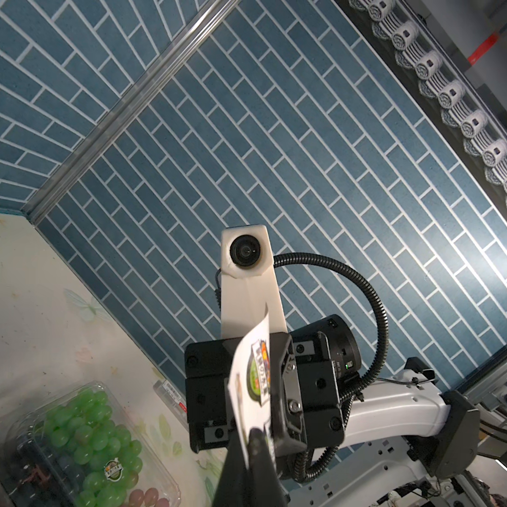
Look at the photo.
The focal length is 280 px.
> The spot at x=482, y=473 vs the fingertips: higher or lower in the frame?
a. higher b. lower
b. lower
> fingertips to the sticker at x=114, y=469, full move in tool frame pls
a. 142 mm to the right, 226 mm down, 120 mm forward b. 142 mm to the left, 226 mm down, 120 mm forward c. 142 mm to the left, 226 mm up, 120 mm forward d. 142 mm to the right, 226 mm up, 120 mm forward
b. 142 mm to the left, 226 mm down, 120 mm forward
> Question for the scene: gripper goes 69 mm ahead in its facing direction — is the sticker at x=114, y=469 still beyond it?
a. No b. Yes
b. Yes
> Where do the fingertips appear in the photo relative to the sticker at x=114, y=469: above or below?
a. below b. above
b. above
